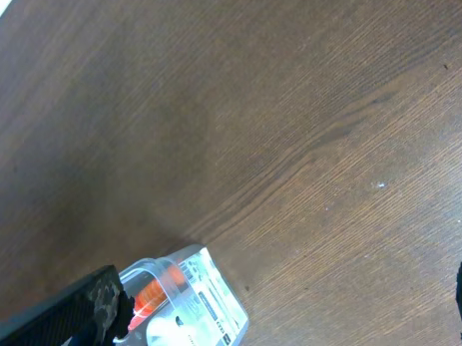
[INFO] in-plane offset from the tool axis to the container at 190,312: 8 cm left, 17 cm down
